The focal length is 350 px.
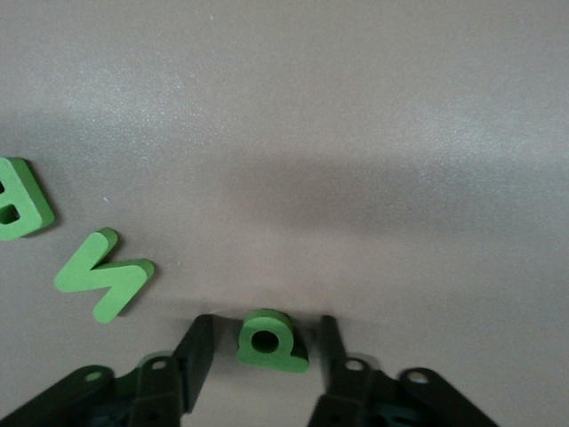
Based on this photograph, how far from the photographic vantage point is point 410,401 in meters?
0.102

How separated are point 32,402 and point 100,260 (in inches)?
2.40

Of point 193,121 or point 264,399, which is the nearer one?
point 193,121

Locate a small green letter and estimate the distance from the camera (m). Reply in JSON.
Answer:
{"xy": [271, 340], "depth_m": 0.154}

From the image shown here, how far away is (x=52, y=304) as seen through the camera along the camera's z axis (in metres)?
0.155

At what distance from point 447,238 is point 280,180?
0.249ft

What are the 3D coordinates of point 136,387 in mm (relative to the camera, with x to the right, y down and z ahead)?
(-49, 55, 111)

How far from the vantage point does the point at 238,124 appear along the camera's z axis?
14.0 cm

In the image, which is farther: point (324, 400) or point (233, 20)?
point (233, 20)

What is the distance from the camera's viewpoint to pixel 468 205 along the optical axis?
145 millimetres

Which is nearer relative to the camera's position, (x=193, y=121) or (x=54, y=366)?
(x=193, y=121)

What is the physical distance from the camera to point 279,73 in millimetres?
136

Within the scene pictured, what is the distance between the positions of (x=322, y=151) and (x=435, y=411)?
97 mm

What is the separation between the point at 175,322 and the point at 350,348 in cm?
8.1

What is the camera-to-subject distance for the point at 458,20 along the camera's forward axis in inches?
5.20

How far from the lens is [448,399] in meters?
0.097

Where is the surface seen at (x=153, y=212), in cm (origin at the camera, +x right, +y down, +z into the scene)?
(-5.7, -0.2, 14.6)

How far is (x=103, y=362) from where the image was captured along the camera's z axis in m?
0.160
